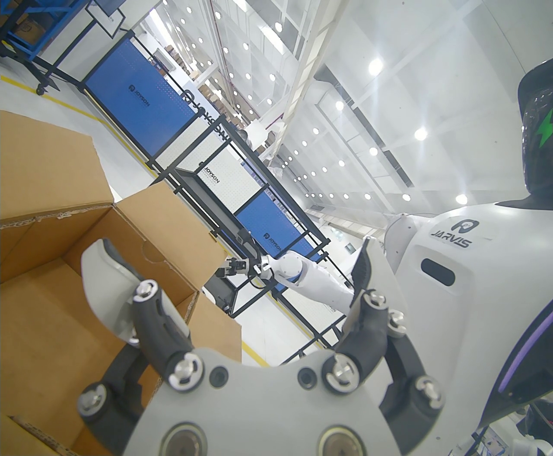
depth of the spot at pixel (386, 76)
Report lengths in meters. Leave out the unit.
4.16
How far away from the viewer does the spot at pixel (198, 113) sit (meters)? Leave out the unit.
2.83
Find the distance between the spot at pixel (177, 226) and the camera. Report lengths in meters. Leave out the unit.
0.44
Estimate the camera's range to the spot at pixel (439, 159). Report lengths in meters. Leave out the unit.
4.44
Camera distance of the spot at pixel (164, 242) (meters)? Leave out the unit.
0.40
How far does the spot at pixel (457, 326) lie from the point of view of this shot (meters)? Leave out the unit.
0.26
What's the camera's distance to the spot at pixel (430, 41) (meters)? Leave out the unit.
3.17
